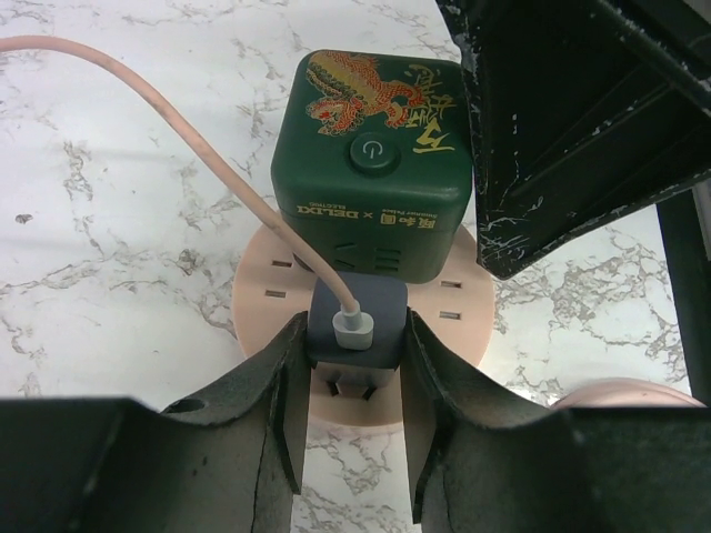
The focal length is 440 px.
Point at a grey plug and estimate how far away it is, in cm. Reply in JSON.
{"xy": [356, 328], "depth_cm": 12.2}
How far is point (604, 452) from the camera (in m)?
0.033
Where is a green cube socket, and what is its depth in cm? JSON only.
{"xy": [372, 167], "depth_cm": 11.5}
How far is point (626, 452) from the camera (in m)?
0.032
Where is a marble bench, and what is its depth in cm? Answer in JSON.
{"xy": [111, 222], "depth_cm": 20.6}
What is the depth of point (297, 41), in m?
0.260
